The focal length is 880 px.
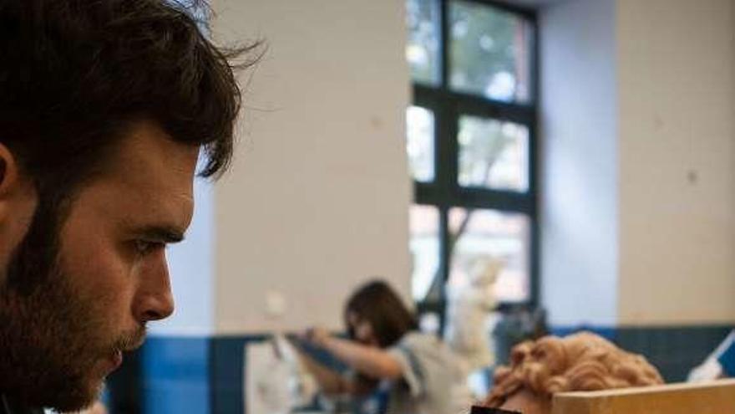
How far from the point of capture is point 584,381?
1.08 metres

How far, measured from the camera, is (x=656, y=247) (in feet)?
15.8

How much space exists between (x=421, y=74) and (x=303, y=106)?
1.09 metres

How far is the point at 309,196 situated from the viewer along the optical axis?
3.41 metres

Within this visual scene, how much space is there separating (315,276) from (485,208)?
150 cm

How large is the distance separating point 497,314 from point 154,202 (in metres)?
3.70

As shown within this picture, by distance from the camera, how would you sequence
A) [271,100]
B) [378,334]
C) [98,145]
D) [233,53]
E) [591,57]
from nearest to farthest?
[98,145] < [233,53] < [378,334] < [271,100] < [591,57]

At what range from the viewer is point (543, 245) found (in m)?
4.99

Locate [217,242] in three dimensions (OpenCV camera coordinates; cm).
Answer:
(-53, 12, 313)

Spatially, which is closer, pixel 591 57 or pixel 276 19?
pixel 276 19

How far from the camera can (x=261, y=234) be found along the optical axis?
10.7 feet

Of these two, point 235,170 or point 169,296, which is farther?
point 235,170

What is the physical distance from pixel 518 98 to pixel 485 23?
0.48m

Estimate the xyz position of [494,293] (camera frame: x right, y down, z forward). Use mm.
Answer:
(554, 378, 3846)

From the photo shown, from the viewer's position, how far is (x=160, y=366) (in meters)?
3.30

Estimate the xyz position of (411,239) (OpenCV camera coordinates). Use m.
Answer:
(0.19, 0.14, 3.76)

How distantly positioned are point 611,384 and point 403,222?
2632 millimetres

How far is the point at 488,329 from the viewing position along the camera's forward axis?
3520 mm

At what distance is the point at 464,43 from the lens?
4.57 metres

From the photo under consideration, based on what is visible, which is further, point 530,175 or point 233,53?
point 530,175

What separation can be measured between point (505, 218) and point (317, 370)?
208 centimetres

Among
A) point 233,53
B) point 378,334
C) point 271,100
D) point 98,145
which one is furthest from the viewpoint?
point 271,100

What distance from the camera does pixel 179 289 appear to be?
322cm
